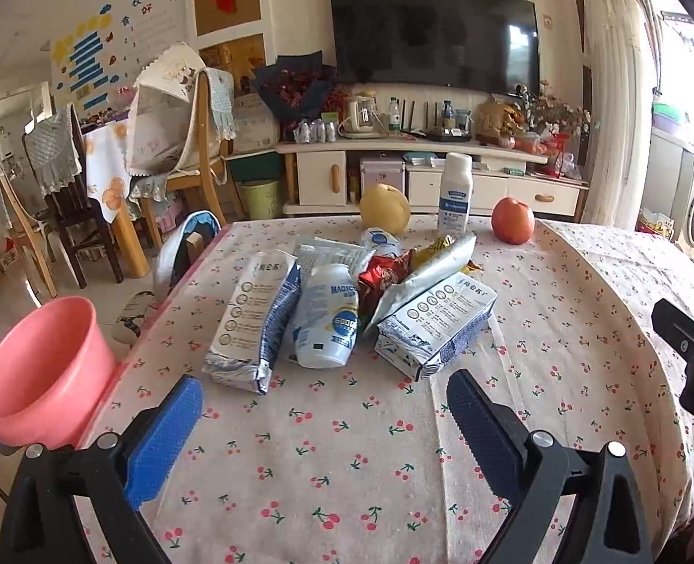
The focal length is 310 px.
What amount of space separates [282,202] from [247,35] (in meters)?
1.064

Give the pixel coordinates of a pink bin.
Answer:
(46, 363)

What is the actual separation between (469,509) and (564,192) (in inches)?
73.21

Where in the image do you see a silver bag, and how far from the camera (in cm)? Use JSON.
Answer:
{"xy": [433, 269], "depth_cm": 24.9}

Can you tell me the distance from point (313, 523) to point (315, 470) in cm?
4.0

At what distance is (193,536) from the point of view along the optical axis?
0.129 m

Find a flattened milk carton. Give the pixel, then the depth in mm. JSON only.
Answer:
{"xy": [438, 331], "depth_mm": 257}

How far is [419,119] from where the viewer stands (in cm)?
155.4

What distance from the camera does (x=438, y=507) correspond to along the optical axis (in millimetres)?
154

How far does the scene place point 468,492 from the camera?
0.161 meters

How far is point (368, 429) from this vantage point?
211 millimetres

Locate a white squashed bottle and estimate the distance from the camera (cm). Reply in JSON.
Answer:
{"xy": [331, 323], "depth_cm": 23.8}

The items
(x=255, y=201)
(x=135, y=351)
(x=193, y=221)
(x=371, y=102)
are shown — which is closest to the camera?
(x=135, y=351)

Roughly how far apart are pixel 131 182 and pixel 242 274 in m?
1.394

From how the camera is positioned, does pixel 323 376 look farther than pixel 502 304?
No

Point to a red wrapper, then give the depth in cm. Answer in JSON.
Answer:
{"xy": [381, 276], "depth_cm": 27.3}

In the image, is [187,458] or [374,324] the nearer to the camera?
[187,458]

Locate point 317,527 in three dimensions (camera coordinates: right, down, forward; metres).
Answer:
(-0.015, 0.155, 0.147)

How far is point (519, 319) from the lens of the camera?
12.02 inches

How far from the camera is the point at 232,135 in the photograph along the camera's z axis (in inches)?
52.44

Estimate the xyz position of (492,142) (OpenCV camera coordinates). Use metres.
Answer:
(0.818, -0.774, 1.430)

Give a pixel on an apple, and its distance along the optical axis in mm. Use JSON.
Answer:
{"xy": [513, 220], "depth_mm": 431}

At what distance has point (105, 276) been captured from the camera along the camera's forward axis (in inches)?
51.62
